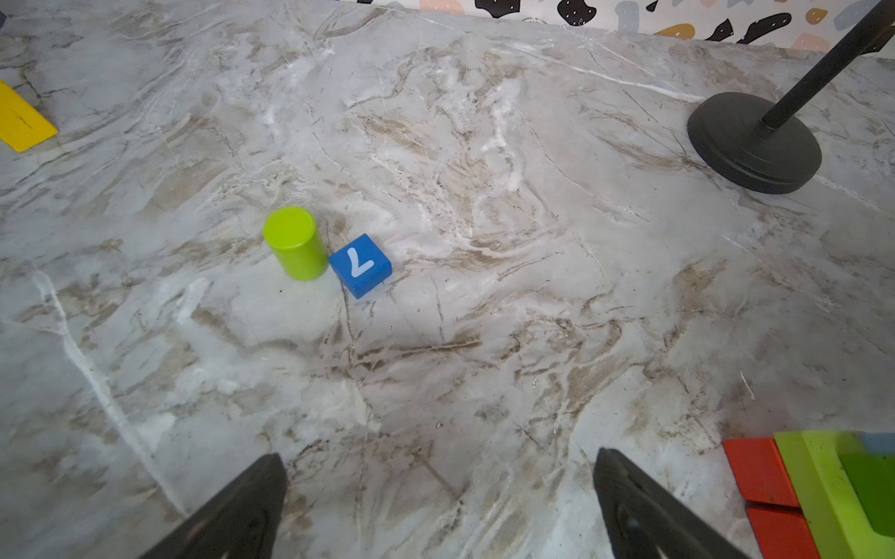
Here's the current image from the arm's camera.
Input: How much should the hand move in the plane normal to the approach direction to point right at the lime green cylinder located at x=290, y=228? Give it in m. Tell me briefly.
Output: Move the gripper 0.088 metres left and 0.037 metres up.
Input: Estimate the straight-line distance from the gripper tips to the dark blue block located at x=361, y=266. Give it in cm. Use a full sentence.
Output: The straight-line distance between the gripper tips and the dark blue block located at x=361, y=266 is 14.0 centimetres.
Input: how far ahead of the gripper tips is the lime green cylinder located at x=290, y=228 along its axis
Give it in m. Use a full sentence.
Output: The lime green cylinder located at x=290, y=228 lies ahead of the gripper tips, along the gripper axis, by 0.123 metres.
